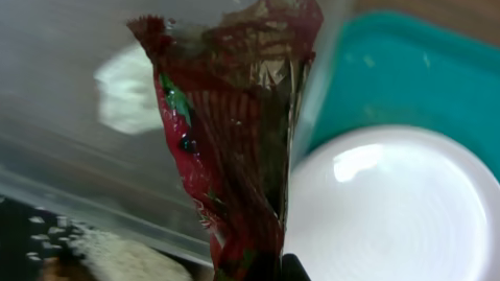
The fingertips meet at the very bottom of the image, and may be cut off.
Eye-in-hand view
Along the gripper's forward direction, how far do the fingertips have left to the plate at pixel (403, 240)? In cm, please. 14.3 centimeters
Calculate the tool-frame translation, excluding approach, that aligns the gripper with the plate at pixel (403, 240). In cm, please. 10.2 centimeters to the right; 11.5 centimeters down
